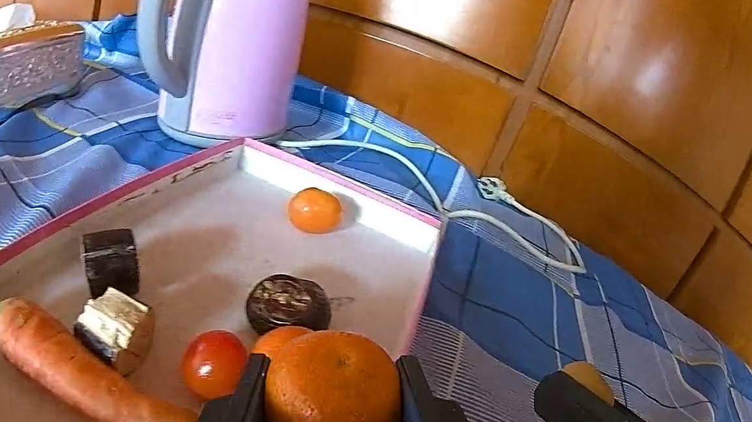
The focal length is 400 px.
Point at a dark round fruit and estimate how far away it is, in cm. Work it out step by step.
Pixel: (288, 304)
Endpoints: (246, 307), (329, 299)
Size in the image = sqrt((329 - 246)^2 + (307 - 299)^2) = 83 px
Physical size ≈ 4.2 cm
Depth = focal length * physical size / size in the image = 400 * 4.2 / 83 = 20.2 cm
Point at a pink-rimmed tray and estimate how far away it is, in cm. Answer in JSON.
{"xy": [426, 275], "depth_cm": 24.3}
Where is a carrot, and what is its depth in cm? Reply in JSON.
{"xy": [72, 372], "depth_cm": 12.3}
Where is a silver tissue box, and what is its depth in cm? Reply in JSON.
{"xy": [13, 72], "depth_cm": 30.9}
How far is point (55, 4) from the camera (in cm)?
58.7
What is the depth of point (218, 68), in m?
0.328
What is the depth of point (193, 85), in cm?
33.2
